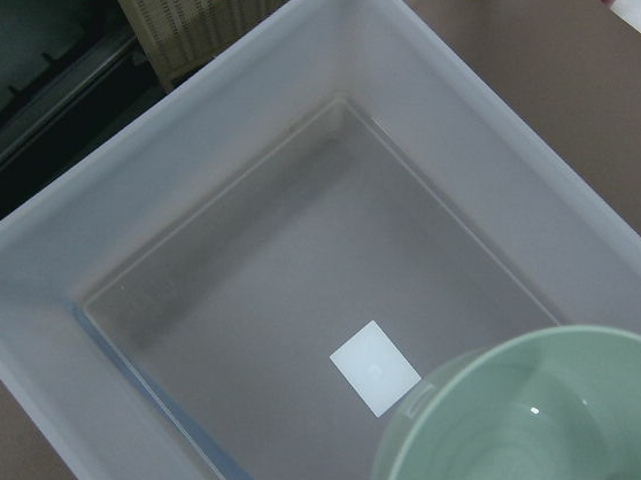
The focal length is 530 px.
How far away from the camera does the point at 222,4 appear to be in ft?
3.59

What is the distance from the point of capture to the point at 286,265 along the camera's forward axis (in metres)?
0.33

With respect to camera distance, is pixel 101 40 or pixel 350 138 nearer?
pixel 350 138

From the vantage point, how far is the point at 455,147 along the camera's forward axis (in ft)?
0.99

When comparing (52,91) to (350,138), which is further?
(52,91)

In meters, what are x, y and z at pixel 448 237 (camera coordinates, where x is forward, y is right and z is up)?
(0.337, 0.081, 0.002)

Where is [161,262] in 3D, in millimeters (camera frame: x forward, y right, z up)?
(329, -97, -14)

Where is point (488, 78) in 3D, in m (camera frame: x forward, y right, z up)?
(0.363, 0.115, 0.110)

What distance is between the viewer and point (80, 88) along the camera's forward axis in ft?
3.70

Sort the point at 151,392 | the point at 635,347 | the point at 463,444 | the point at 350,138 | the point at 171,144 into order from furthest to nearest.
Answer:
1. the point at 350,138
2. the point at 151,392
3. the point at 171,144
4. the point at 463,444
5. the point at 635,347

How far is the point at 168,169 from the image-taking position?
288 millimetres

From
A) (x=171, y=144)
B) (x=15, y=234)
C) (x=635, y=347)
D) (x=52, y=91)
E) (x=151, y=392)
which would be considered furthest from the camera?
(x=52, y=91)

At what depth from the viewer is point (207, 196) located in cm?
33.7

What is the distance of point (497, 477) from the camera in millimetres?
218

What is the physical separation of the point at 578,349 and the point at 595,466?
55 millimetres

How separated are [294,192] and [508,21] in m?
0.20

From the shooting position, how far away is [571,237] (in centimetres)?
27.0

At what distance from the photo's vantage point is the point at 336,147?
348 mm

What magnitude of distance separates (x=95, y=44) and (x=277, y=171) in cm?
98.9

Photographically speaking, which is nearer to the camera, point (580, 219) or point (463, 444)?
point (463, 444)

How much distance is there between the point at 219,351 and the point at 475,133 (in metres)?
0.19

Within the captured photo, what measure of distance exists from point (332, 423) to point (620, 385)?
16.0 cm

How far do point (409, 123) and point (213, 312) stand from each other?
0.17 meters
